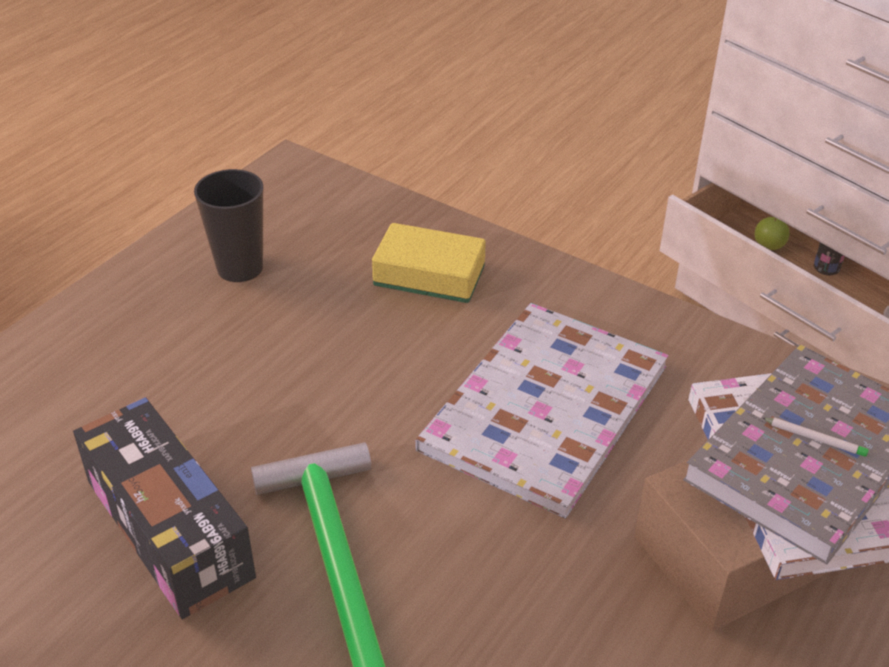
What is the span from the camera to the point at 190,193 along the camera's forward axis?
9.205 ft

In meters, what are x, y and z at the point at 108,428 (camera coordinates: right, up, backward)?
(-0.305, -0.087, -1.046)

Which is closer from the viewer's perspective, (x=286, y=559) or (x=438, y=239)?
(x=286, y=559)

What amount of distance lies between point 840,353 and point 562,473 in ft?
3.987

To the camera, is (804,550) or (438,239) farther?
(438,239)

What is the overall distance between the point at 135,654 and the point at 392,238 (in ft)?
1.829

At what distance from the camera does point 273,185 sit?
146.1 centimetres

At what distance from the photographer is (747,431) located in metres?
0.976

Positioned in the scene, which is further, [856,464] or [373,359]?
[373,359]

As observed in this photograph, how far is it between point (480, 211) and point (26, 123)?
4.109 feet

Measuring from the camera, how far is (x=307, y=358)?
1.223m

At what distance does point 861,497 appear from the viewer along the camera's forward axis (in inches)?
36.33

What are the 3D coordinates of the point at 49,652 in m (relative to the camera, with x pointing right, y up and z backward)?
(-0.328, -0.265, -0.954)

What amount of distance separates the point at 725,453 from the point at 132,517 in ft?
1.641

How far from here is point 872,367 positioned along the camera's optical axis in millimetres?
2080

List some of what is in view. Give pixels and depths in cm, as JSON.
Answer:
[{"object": "hammer", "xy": [330, 536], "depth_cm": 101.5}, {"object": "cup", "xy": [233, 223], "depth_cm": 125.0}]

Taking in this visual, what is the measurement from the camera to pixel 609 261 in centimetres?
261.9

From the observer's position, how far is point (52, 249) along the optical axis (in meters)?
2.638
